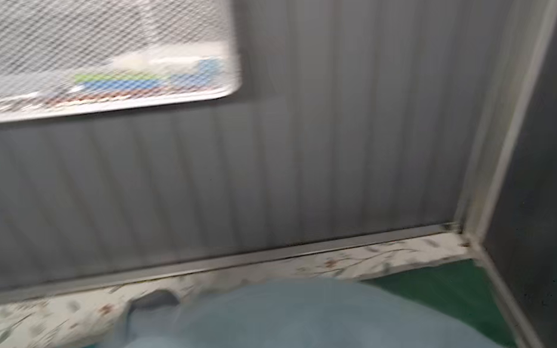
[INFO] depth at the spot at (256, 178) (cm): 64.3
[INFO] the spot at (239, 174) depth (from camera) (cm): 63.5
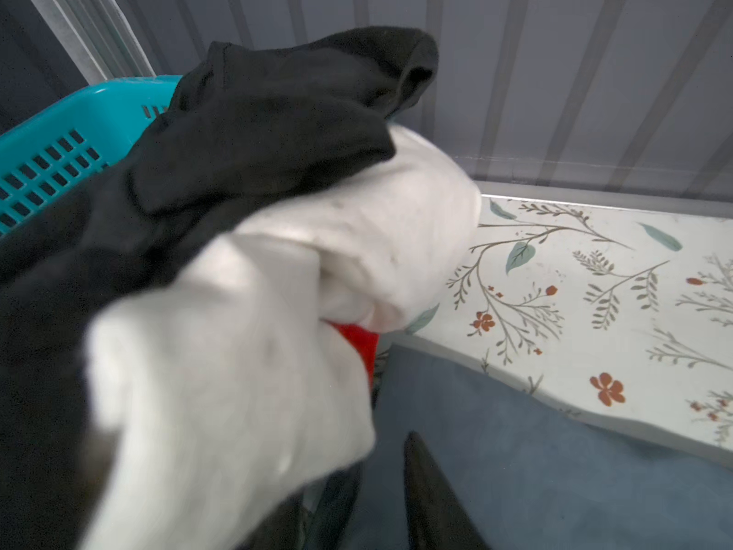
[INFO] depth at the spot at (702, 135) (cm): 24.4
[INFO] the spot at (643, 262) depth (from camera) (cm): 22.2
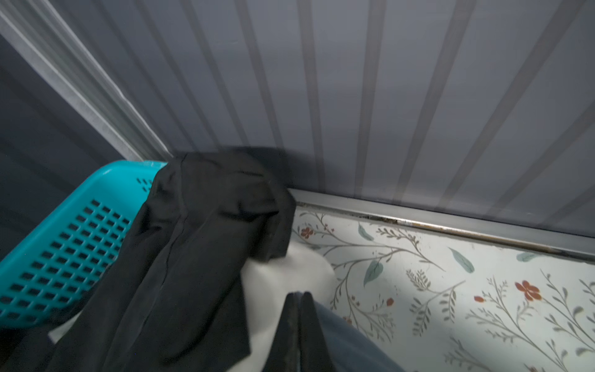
[INFO] depth at the spot at (391, 257) (cm): 25.1
[INFO] the spot at (59, 250) depth (from camera) (cm): 23.0
